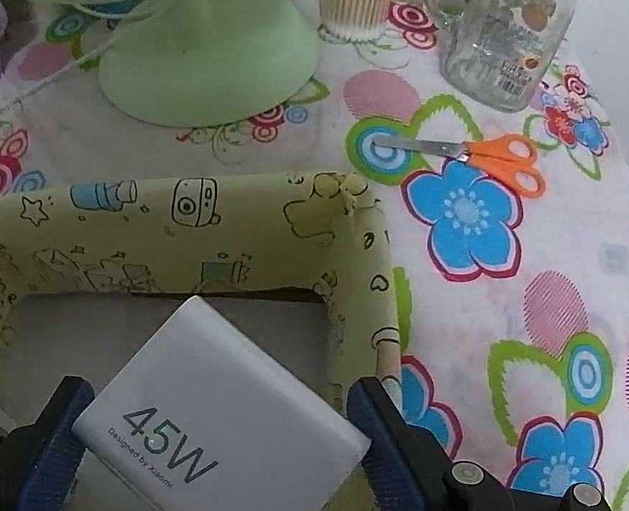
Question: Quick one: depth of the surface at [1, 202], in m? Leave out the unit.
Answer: 0.144

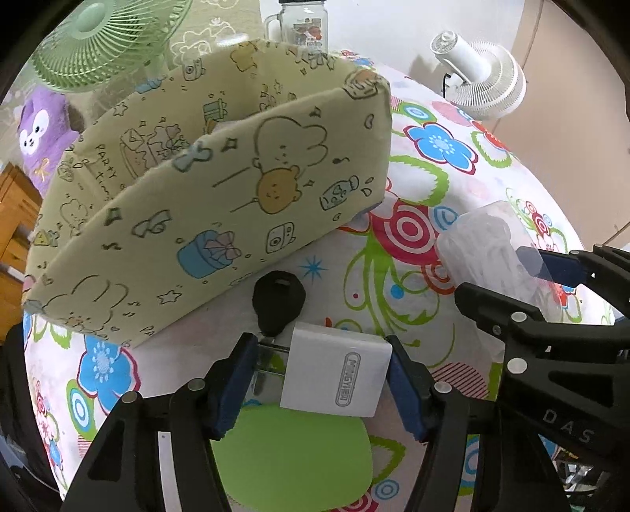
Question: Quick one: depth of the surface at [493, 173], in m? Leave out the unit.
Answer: 0.188

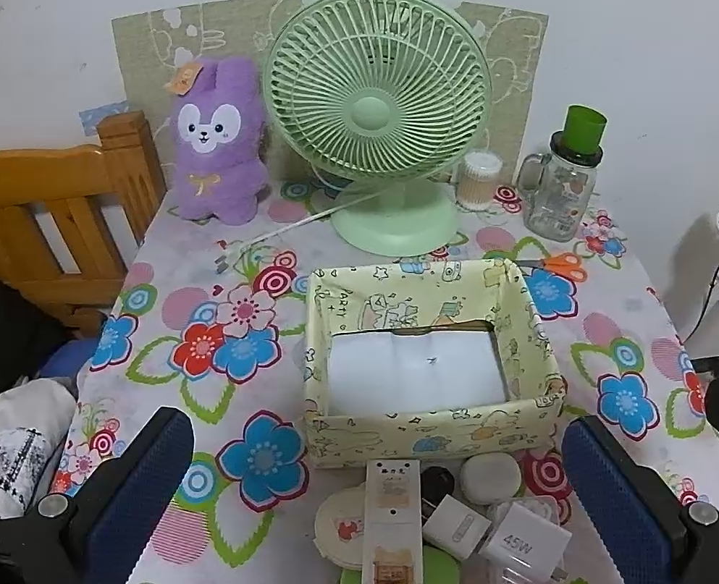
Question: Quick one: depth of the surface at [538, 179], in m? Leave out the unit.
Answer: 0.554

